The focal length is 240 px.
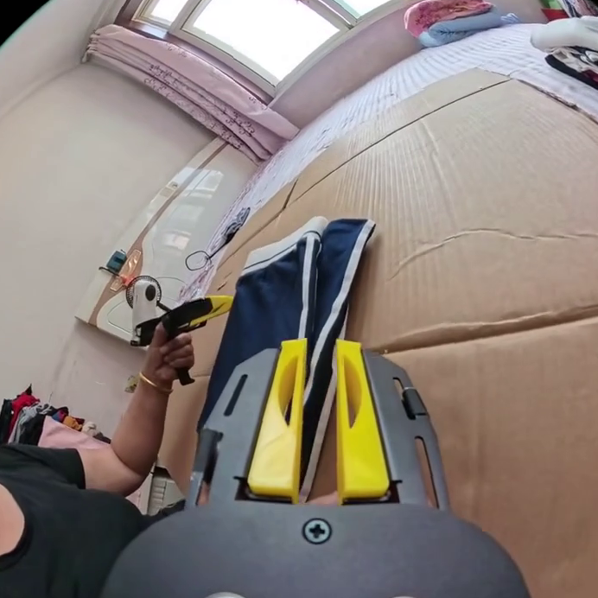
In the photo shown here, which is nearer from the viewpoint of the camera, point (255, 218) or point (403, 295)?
point (403, 295)

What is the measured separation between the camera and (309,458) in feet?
0.751

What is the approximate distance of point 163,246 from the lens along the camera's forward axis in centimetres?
209.3

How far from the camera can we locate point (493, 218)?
232mm

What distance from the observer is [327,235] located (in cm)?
41.7

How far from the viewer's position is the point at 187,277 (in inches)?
81.84

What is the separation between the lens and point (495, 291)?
19.3 cm

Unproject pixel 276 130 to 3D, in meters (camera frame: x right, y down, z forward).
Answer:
(-0.310, -2.176, 2.777)

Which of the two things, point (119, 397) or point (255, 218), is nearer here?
point (255, 218)

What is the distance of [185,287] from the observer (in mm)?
2005

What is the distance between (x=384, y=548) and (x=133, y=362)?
2324 millimetres

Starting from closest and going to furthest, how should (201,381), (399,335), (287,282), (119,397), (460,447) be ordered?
(460,447) → (399,335) → (287,282) → (201,381) → (119,397)

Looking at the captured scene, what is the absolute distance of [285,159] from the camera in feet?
6.843

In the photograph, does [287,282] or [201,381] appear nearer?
[287,282]

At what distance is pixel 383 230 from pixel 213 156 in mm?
3261

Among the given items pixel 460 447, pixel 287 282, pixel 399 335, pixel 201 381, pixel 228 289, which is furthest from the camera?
pixel 228 289

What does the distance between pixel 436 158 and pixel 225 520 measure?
546 millimetres

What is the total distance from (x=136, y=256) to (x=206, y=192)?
3.715ft

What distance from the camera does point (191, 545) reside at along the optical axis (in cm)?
3.2

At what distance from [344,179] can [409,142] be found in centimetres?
21.0

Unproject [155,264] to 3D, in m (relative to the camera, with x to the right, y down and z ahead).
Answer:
(-1.286, -0.354, 1.984)

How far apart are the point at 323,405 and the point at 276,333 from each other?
165 millimetres

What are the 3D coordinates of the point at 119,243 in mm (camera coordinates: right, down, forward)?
(-1665, -584, 1918)
